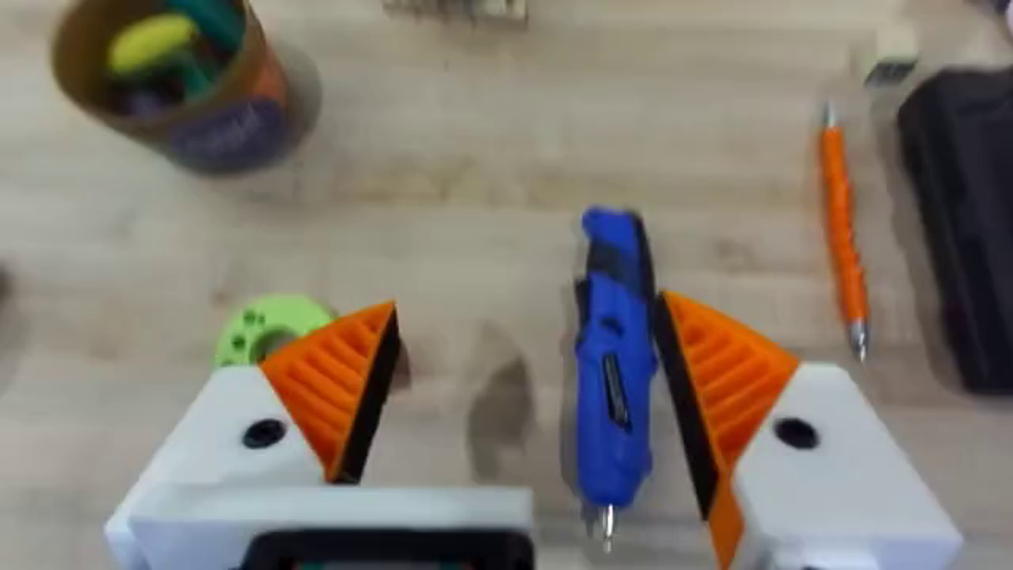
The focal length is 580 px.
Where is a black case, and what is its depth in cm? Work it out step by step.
Location: (955, 117)
Edge pixels: (955, 70), (955, 353)
Apparent size = 353 − 70 = 283 px
Actual size ≈ 19.8 cm
Distance from the camera = focal length × actual size ÷ apparent size = 580 × 19.8 ÷ 283 = 40.6 cm
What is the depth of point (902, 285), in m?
0.419
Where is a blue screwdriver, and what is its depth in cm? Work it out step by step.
Location: (618, 363)
Edge pixels: (613, 211), (618, 508)
Apparent size = √((618 − 613)² + (508 − 211)²) = 297 px
Actual size ≈ 19.5 cm
Distance from the camera = focal length × actual size ÷ apparent size = 580 × 19.5 ÷ 297 = 38.1 cm
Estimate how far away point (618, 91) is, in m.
0.479
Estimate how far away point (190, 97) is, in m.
0.416
